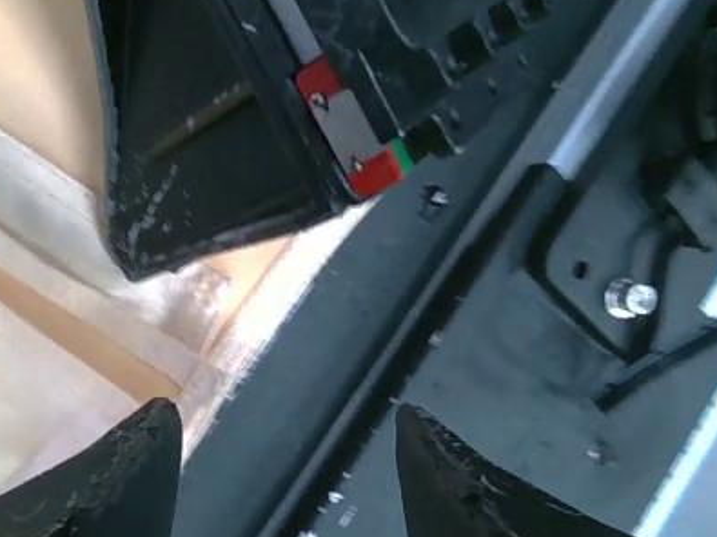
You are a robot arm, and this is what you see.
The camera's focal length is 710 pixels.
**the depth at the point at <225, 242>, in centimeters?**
13.8 centimeters.

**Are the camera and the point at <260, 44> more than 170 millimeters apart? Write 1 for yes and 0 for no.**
0

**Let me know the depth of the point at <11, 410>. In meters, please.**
0.167 meters.

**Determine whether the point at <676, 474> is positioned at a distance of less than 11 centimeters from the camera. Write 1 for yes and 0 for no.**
0

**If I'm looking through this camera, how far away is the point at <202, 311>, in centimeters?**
18.7 centimeters.

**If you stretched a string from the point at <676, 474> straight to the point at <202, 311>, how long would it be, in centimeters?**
19.3 centimeters.

